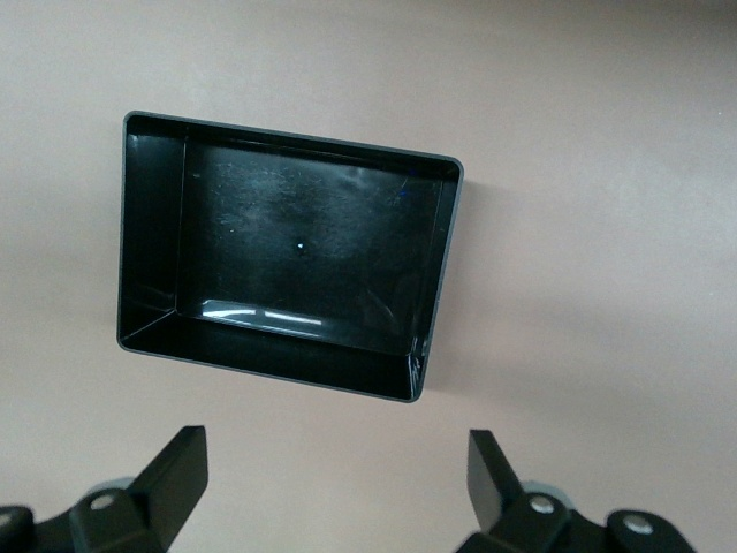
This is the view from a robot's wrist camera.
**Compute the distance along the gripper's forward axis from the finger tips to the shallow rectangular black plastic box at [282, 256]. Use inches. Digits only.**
15.0

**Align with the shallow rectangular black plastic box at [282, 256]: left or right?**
left

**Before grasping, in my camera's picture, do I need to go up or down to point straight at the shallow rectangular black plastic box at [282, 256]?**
up

